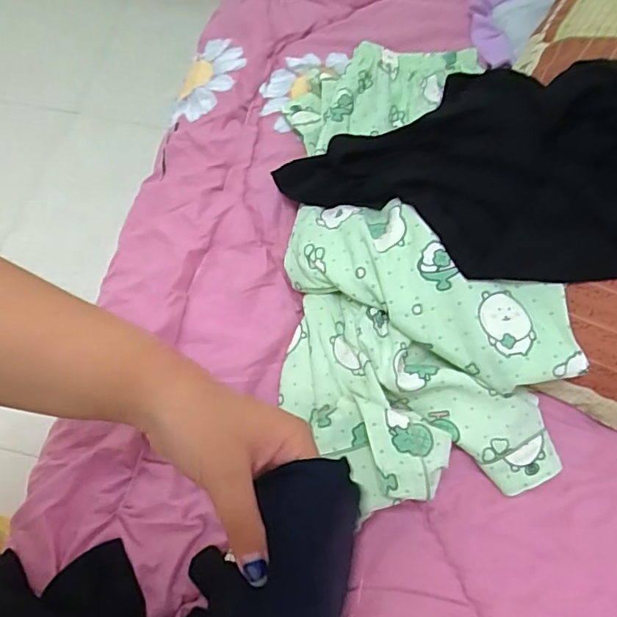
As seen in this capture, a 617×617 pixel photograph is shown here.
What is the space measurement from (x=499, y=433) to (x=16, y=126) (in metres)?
1.37

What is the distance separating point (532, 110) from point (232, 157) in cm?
31.8

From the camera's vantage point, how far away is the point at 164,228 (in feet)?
1.90

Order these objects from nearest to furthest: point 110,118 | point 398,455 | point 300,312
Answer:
point 398,455
point 300,312
point 110,118

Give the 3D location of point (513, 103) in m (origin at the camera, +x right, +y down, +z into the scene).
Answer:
(0.197, -0.197, 0.510)

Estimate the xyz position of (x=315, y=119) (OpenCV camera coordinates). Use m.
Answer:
(0.008, -0.224, 0.628)

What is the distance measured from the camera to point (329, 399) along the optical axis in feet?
1.59

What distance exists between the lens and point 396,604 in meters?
0.44

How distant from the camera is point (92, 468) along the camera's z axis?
1.547ft

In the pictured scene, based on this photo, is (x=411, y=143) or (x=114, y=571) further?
(x=411, y=143)

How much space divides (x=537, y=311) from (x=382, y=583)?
0.879 feet

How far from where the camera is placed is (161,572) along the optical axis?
0.45 metres

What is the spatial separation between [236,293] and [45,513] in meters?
0.26

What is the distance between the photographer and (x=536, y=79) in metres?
0.54

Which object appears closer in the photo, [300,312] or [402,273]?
[402,273]

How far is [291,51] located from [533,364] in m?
0.49

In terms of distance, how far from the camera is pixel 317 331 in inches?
20.17

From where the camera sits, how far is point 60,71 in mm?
1311

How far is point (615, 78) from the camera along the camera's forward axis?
441 mm

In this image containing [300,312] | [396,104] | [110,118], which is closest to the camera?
[300,312]

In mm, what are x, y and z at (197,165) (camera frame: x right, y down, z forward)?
(-126, -162, 602)

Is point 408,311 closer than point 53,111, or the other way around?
point 408,311

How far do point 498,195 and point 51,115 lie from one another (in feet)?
3.98
